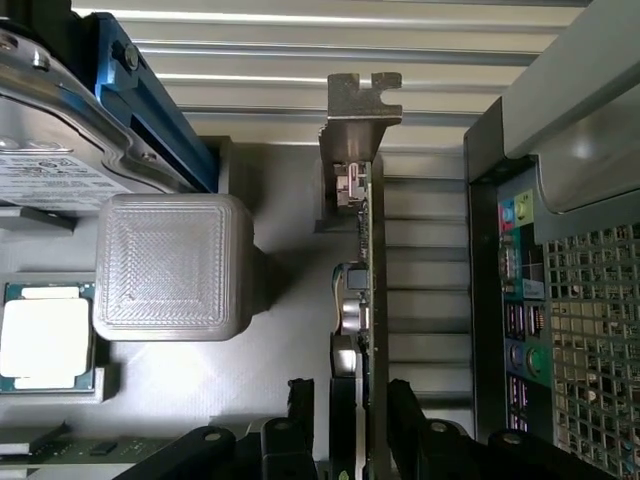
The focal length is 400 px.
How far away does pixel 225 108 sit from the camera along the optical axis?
0.762 feet

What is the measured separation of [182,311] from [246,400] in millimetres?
153

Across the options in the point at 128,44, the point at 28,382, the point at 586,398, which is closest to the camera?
the point at 128,44

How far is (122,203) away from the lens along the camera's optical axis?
2.97 inches

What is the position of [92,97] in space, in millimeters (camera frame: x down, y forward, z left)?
(-34, 90, 53)

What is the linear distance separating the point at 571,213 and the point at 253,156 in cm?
15.9

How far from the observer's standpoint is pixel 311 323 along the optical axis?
213 mm

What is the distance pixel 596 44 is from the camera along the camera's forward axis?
0.384 ft

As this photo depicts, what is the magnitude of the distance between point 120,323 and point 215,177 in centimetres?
12.0

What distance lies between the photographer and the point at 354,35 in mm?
239

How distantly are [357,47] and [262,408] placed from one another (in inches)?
8.48

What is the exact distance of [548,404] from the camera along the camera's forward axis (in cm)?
16.3

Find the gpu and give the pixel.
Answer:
(366, 256)

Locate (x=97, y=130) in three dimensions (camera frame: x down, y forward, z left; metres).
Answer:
(-0.030, 0.103, 0.059)

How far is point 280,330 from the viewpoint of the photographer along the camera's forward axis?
0.697 ft

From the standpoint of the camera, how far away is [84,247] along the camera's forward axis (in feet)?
0.701

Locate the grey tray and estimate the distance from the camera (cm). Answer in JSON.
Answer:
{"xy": [280, 339], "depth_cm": 21.2}

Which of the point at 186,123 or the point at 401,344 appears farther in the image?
the point at 401,344

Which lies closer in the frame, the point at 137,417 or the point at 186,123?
the point at 186,123
